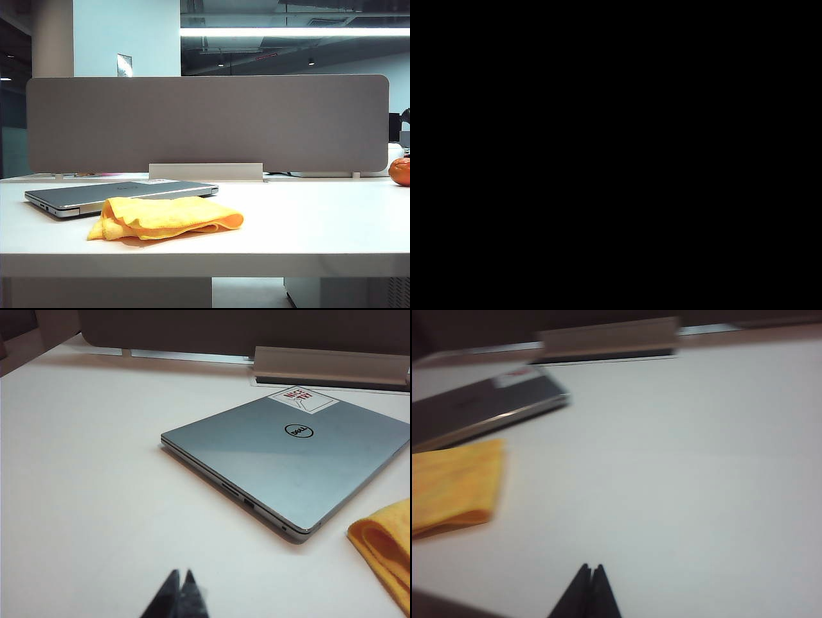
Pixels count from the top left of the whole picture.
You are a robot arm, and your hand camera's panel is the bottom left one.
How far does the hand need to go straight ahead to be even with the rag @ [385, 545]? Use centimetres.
About 13.1 cm.
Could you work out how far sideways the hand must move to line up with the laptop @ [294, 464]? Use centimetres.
10.6 cm to the right.
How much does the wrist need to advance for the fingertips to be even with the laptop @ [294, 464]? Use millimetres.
About 236 mm.
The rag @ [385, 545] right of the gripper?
Yes.
